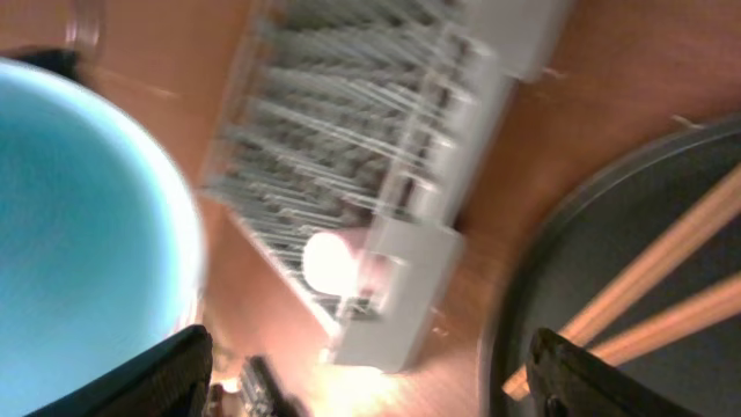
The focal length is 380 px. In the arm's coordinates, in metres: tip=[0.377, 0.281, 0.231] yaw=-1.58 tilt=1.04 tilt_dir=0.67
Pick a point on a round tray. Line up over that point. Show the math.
Round tray: at (629, 203)
Spot straight below the gripper: (628, 335)
Error right in the image ≈ 0.015 m
Error up in the image ≈ 0.088 m
Image right, in the arm's axes = (cos(yaw), sin(yaw)) = (cos(-1.58), sin(-1.58)) = (-0.009, -1.000)
Image up, in the arm's axes = (-sin(yaw), cos(yaw)) = (1.000, -0.009)
Move = error right · image right + error up · image up = 0.015 · (-0.009, -1.000) + 0.088 · (1.000, -0.009) = (0.088, -0.016) m
Goal = tip + move = (0.377, 0.281) + (0.088, -0.016) = (0.465, 0.265) m
Length of the move = √(0.088² + (-0.016)²) = 0.089 m
Already lined up (within 0.02 m)? 0.089 ≥ 0.02, so no
